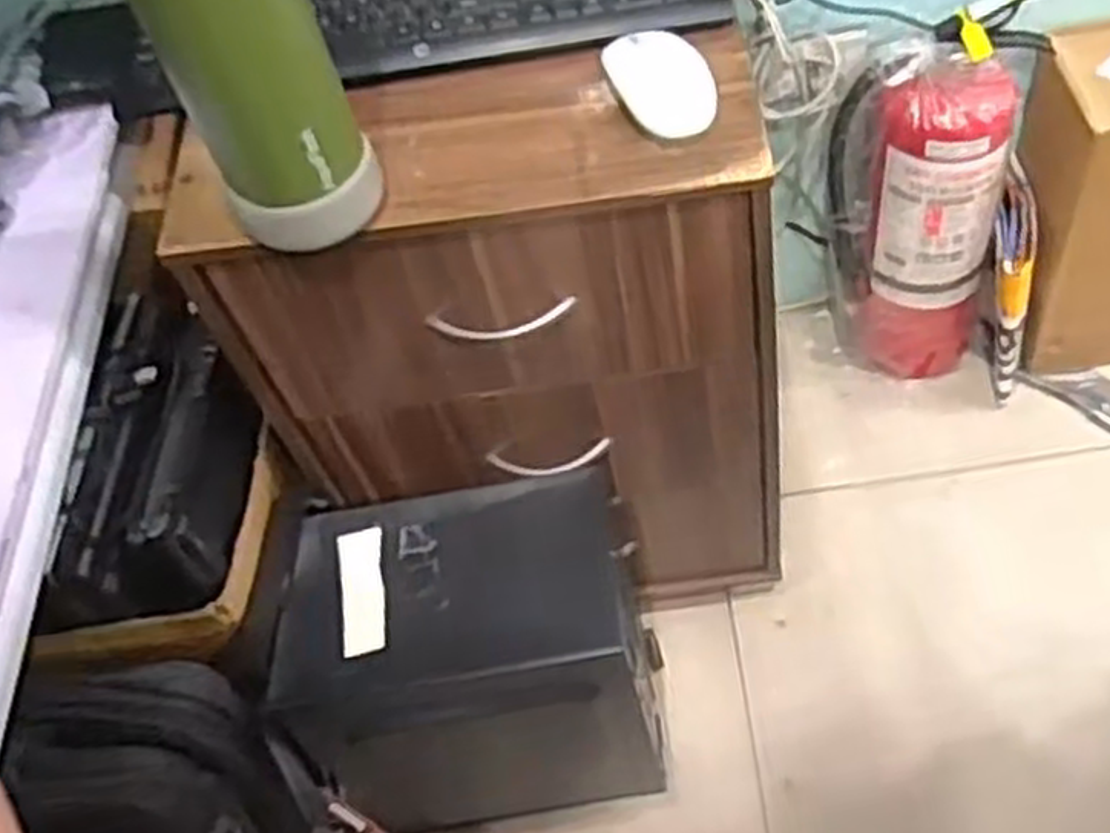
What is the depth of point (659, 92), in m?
0.752
